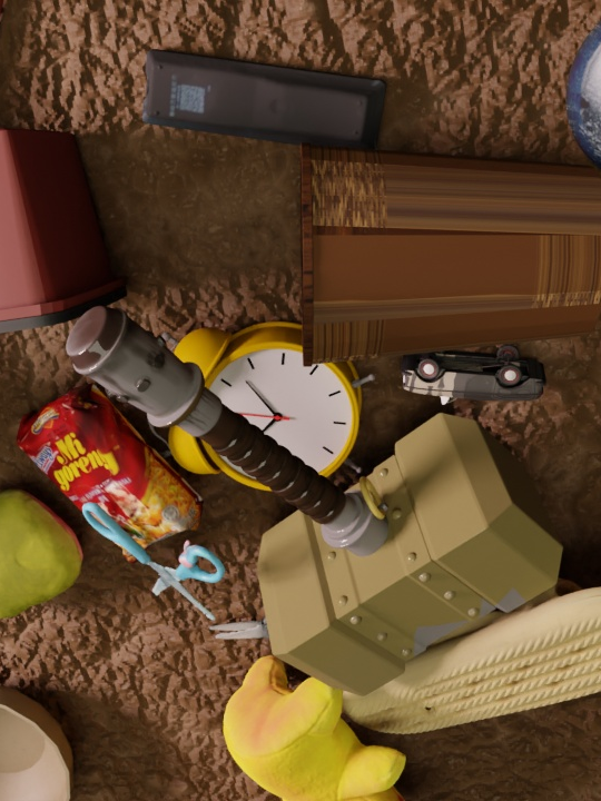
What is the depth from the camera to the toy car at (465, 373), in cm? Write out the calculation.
Opposite edges: (401, 378), (545, 372)
True size across the line of sight ≈ 9.5 cm
Apparent size = √((545 - 401)² + (378 - 372)²) = 144 px
Focal length ≈ 1020 px
Depth = focal length · true size / apparent size = 1020 · 9.5 / 144 = 67.3 cm
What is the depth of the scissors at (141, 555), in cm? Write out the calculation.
Opposite edges: (81, 510), (222, 578)
True size across the line of sight ≈ 10.9 cm
Apparent size = √((222 - 81)² + (578 - 510)²) = 157 px
Depth = focal length · true size / apparent size = 1020 · 10.9 / 157 = 70.8 cm
